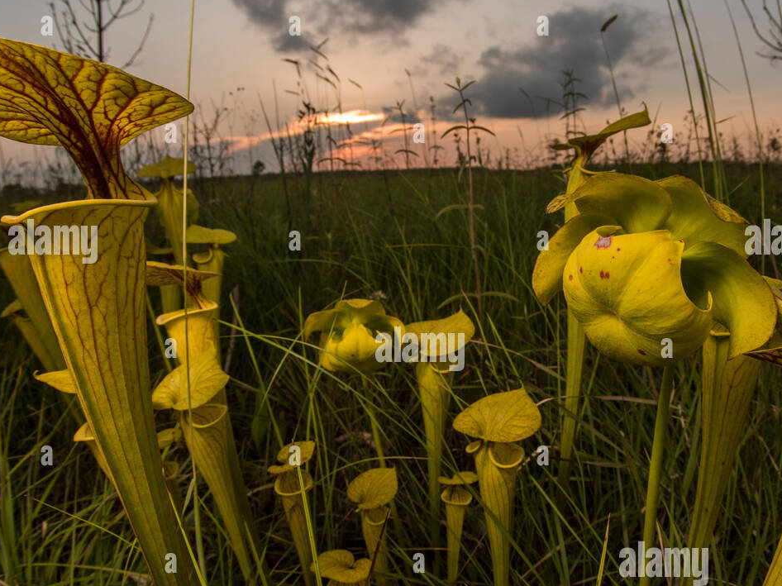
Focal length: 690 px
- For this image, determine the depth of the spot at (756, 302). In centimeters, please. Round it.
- It's roughly 39 centimeters from the lens.
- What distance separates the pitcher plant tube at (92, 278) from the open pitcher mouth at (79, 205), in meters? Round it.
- Best guess: 0.04 meters.
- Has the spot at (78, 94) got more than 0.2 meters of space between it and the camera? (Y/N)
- Y
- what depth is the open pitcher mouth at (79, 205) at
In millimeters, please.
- It's about 399 millimeters away.
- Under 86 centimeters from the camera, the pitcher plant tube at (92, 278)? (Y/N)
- Y
